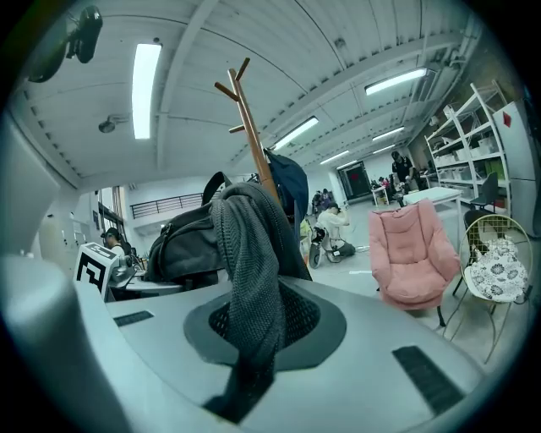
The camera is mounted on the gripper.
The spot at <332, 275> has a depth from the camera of 1.66 m.
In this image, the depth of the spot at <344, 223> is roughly 1.81 m.
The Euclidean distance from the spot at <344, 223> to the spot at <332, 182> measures 3.23 m.
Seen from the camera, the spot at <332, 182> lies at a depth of 4.47 m.
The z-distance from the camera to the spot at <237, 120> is 1.94 m.
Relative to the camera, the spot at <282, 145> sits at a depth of 2.64 m.
